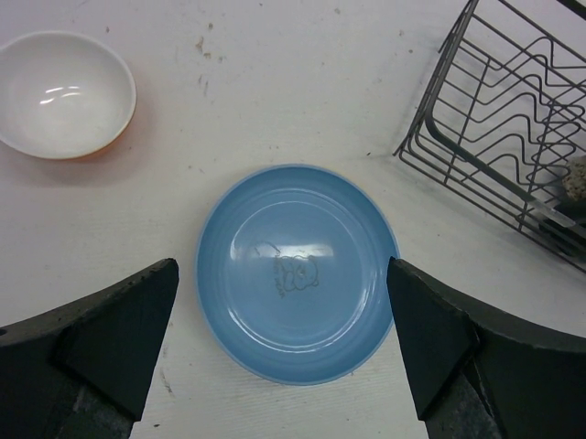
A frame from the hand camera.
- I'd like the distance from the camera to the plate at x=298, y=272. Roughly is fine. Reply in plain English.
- Measured from the camera, the plate at x=298, y=272 is 0.34m away.
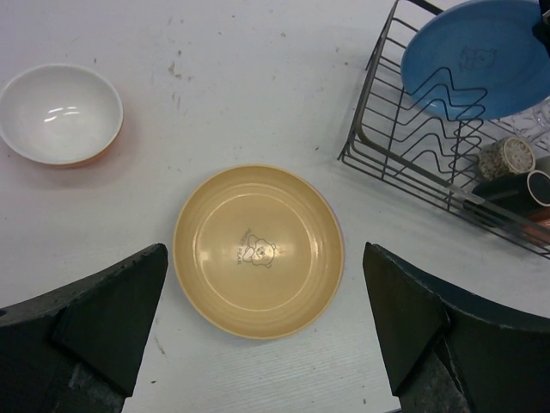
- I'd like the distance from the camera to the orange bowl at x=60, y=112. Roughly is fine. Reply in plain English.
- Measured from the camera, the orange bowl at x=60, y=112 is 0.37m away.
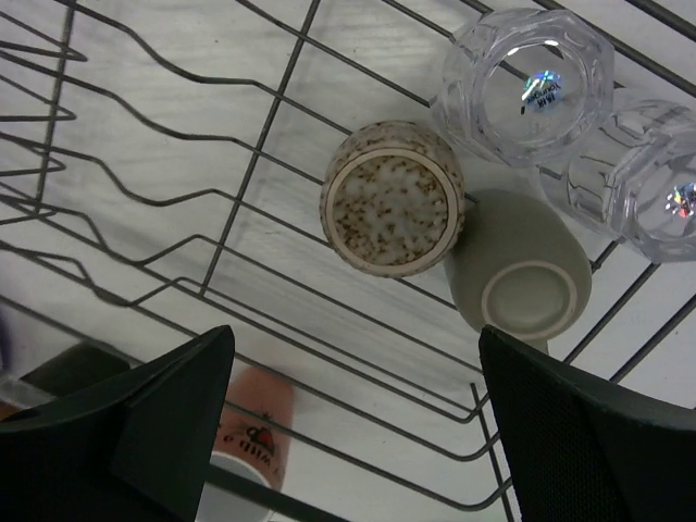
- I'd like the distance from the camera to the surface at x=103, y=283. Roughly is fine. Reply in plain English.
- Measured from the camera, the surface at x=103, y=283 is 0.30m away.
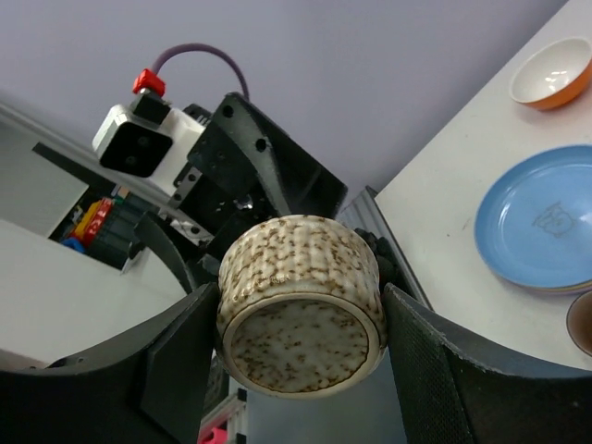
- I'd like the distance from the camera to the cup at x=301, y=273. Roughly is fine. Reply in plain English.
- Measured from the camera, the cup at x=301, y=273 is 0.12m away.
